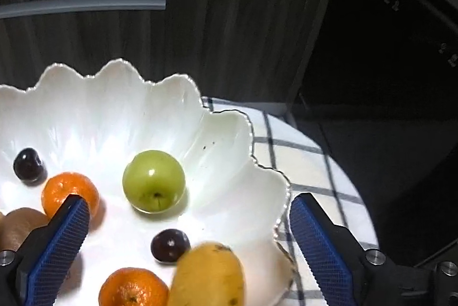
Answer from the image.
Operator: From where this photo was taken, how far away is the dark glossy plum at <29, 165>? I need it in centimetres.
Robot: 22.5 cm
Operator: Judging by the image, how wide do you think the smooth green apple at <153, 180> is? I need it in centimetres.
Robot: 4.8 cm
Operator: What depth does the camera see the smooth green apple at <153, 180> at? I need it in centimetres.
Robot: 20.6 cm
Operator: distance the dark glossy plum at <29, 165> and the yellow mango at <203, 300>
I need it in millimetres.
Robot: 180 mm
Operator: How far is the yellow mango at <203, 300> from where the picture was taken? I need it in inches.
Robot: 5.4 in
